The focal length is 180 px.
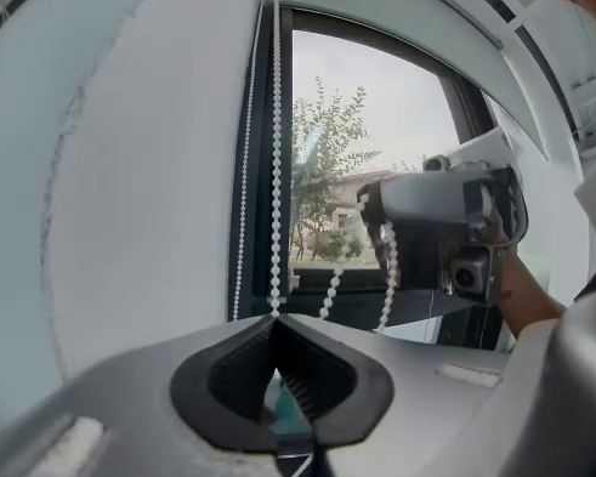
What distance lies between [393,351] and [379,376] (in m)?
0.019

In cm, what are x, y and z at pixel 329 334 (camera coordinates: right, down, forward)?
(1.6, 4.5, 8.2)

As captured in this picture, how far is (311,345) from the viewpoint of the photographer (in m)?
0.076

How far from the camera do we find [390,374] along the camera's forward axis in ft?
0.163

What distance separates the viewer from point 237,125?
0.230m

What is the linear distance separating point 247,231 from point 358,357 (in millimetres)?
206

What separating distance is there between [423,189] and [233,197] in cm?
21.3

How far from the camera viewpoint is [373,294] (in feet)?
1.069

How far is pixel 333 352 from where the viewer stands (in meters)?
0.067

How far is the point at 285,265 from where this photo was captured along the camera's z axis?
0.294m

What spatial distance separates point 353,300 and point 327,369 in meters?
0.271

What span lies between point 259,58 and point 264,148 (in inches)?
7.33

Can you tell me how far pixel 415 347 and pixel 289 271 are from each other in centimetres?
24.5

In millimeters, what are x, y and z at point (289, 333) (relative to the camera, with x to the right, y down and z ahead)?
(-3, 49, 90)

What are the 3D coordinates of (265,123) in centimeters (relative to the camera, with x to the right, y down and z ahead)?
(-4.7, -18.2, 25.4)

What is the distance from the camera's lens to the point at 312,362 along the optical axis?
76 millimetres

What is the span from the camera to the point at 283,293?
0.291 meters

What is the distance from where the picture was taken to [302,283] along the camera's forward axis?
303mm
